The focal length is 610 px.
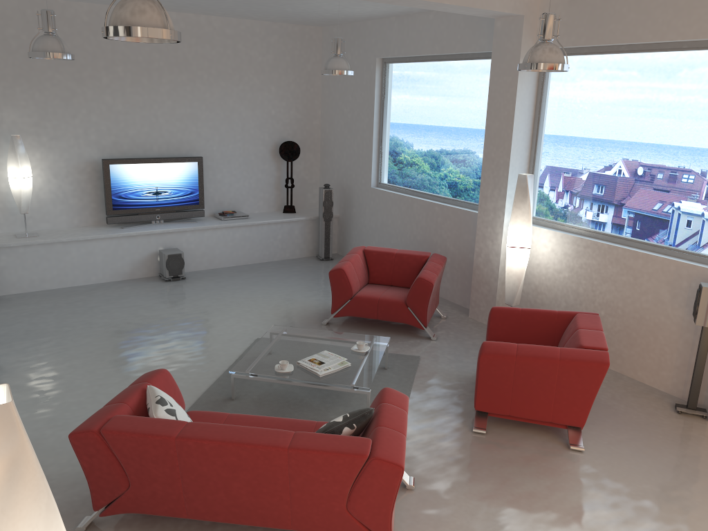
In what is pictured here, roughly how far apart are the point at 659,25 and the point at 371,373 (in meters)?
3.78

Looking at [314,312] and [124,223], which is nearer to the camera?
[314,312]

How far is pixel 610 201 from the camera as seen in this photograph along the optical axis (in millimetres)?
5884

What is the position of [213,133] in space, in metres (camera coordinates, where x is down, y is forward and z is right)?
(-1.95, 9.02, -2.07)

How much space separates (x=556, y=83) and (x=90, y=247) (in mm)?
5918

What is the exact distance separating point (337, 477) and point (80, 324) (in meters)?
4.53

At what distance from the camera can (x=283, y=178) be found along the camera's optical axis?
9.83 metres

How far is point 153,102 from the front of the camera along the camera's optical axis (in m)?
8.45

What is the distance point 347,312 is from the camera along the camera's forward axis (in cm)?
670

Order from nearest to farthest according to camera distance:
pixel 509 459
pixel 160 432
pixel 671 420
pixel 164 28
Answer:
pixel 164 28 → pixel 160 432 → pixel 509 459 → pixel 671 420

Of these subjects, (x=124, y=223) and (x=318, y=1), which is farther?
(x=124, y=223)

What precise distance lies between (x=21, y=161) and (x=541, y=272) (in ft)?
20.4

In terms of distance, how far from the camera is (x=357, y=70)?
351 inches

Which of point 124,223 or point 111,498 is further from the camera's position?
point 124,223

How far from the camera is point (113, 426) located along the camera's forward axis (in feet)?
10.7

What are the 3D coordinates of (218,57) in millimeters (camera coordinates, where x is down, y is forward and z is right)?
(-2982, 8800, -1940)

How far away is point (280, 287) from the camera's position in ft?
26.6

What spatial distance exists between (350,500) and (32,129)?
6.73 meters

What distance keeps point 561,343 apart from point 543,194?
6.61 feet

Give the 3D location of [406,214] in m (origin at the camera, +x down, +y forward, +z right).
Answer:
(-0.69, 8.34, 0.72)

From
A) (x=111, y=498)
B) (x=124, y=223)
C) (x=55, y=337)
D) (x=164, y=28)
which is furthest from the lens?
(x=124, y=223)

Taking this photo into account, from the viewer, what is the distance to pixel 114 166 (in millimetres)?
8147

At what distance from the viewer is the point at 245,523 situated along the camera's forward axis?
3.38m
